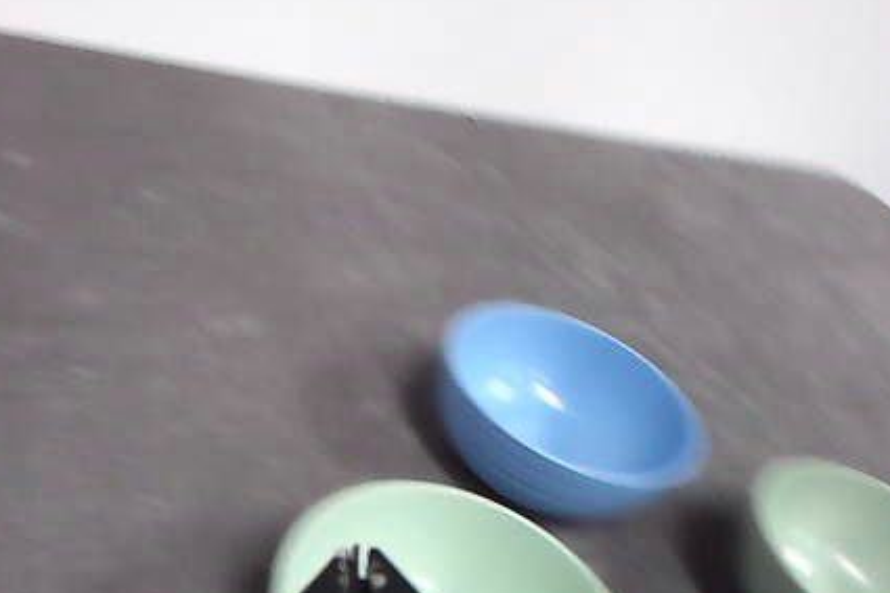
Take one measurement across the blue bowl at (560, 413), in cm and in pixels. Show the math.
Real size ≈ 12.6 cm
Edges: (443, 352), (677, 483)
Size in pixels = √((677 - 443)² + (483 - 352)²) = 268 px
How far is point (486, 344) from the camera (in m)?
0.51
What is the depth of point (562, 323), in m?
0.53
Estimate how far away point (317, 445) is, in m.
0.46
